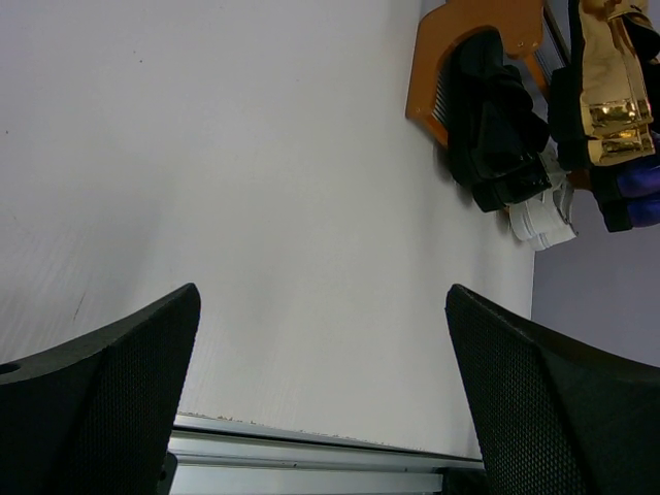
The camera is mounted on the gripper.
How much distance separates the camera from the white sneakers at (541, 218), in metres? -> 0.707 m from the camera.
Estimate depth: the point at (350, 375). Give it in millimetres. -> The point at (350, 375) sits about 434 mm away.
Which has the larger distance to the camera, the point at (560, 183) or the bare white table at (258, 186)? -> Probably the point at (560, 183).
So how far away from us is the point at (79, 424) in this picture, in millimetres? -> The camera is 79 mm from the point at (79, 424).
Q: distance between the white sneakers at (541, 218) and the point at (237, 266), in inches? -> It comes to 22.9 in.
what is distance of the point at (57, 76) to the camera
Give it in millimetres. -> Maybe 261 mm.
